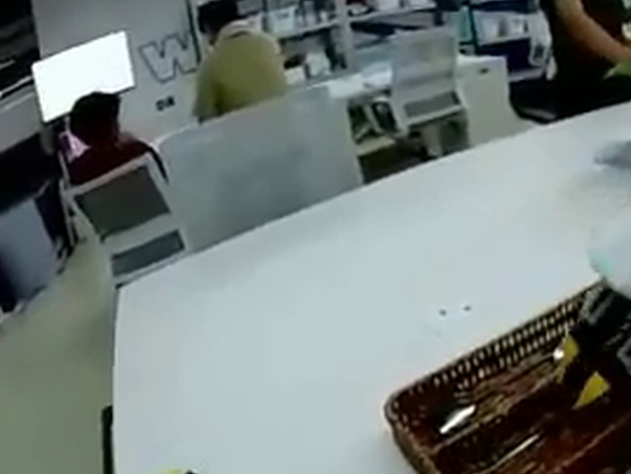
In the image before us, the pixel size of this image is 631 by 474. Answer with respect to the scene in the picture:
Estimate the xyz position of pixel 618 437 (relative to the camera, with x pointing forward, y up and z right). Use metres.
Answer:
(0.335, -0.172, 0.247)

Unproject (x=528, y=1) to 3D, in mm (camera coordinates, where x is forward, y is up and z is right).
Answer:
(4836, 2766, 2249)

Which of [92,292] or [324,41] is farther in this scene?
[324,41]

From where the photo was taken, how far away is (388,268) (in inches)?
30.72

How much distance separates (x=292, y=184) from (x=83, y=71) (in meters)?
2.042

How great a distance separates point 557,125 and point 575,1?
475 mm

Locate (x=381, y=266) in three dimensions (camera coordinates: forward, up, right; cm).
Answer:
(79.4, -4.7, 10.6)

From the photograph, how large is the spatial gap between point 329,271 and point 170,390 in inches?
13.13

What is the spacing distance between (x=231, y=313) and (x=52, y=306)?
3.276 metres

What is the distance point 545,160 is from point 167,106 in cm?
450.5

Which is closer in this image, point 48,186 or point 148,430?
point 148,430

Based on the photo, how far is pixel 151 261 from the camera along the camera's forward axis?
7.033 feet

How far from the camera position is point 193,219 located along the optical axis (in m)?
1.138

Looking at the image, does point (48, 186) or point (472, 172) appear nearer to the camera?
point (472, 172)

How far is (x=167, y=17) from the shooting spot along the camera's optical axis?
4.586 metres

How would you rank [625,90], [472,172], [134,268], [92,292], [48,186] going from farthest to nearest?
[48,186]
[92,292]
[134,268]
[625,90]
[472,172]

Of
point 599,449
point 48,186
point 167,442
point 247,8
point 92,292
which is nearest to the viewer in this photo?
point 599,449

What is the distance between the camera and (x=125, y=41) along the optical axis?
103.18 inches

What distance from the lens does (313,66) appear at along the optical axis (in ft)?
16.712

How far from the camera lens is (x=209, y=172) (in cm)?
114.4

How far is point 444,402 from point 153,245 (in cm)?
187.0

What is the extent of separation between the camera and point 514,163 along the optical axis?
3.526 ft

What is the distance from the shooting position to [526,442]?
392mm
